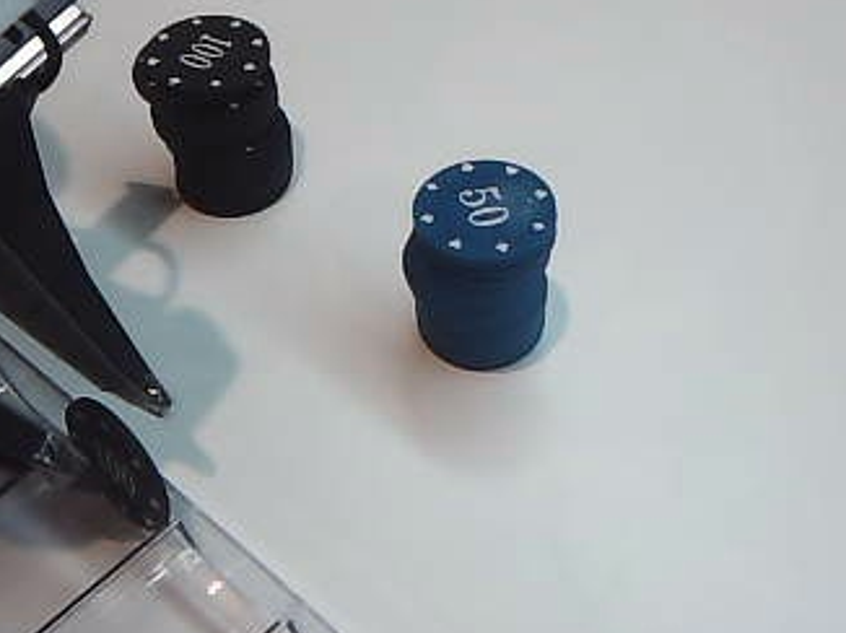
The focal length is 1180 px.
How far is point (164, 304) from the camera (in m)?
0.363
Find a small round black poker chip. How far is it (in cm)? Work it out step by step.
Pixel: (107, 444)
Edge pixels: (78, 400), (163, 528)
Span in pixels = √((163 − 78)² + (528 − 400)²) = 154 px
Real span ≈ 3.8 cm
Distance = focal length × real span ÷ span in pixels = 1180 × 3.8 ÷ 154 = 29.1 cm
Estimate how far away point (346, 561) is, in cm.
30.3
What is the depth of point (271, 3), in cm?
47.1
